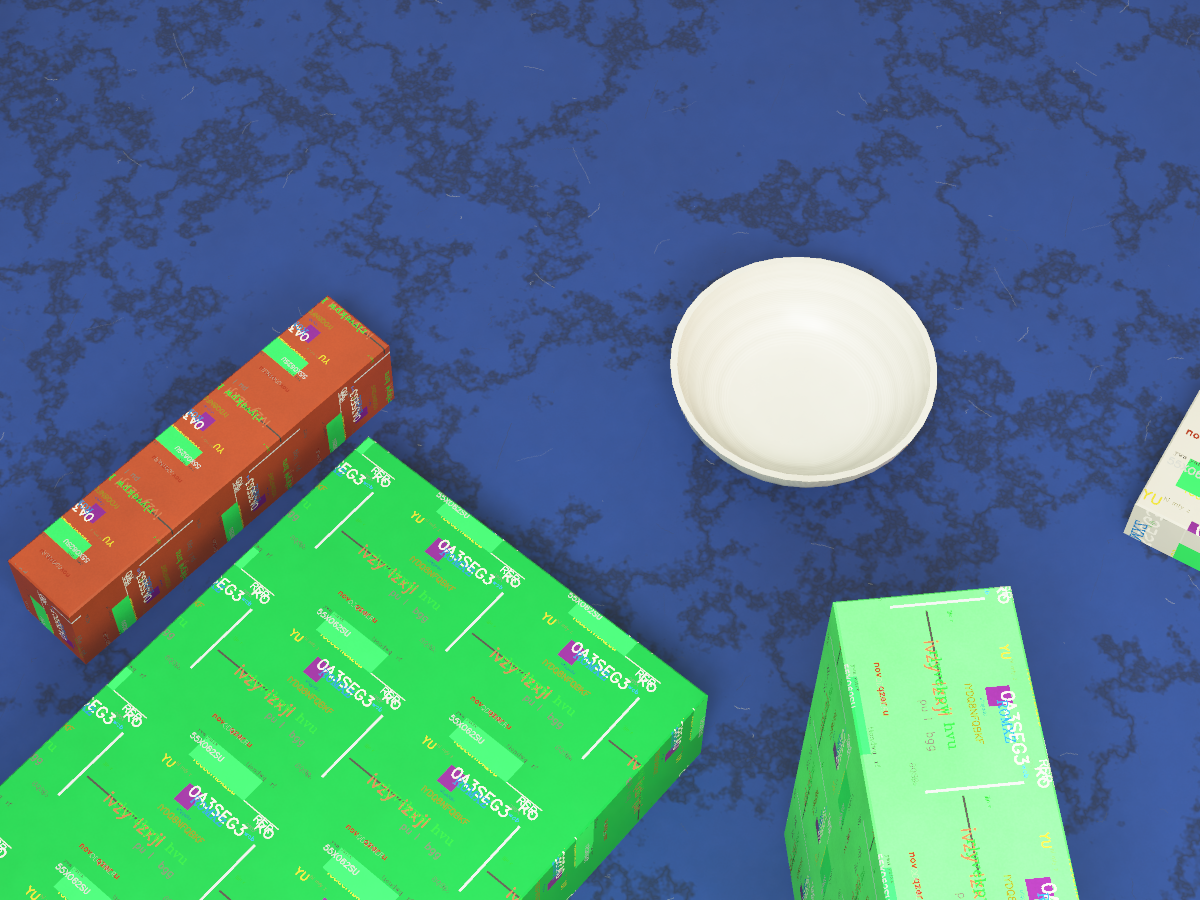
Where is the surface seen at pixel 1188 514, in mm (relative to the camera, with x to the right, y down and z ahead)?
(251, 28, 1072)

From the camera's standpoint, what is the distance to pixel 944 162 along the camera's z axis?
1200 mm

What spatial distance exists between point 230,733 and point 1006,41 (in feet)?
1.749

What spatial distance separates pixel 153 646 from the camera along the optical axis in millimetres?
998

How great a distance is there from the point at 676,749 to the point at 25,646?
0.282 metres

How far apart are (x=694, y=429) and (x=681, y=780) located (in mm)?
154

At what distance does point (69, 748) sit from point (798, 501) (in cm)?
33.3

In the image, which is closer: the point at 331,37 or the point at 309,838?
the point at 309,838

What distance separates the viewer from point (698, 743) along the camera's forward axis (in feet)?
3.368

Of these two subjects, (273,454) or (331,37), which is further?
(331,37)

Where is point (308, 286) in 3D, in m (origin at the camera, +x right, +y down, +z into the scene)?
(-0.134, -0.075, 1.157)

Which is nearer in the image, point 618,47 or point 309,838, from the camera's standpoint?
point 309,838

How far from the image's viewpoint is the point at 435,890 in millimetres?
947

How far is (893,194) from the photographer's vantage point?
119.0 centimetres

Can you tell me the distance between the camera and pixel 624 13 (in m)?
1.244

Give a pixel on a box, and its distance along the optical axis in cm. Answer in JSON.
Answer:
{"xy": [204, 479], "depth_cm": 105.2}

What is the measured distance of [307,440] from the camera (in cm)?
108.5

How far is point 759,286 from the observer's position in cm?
113.3
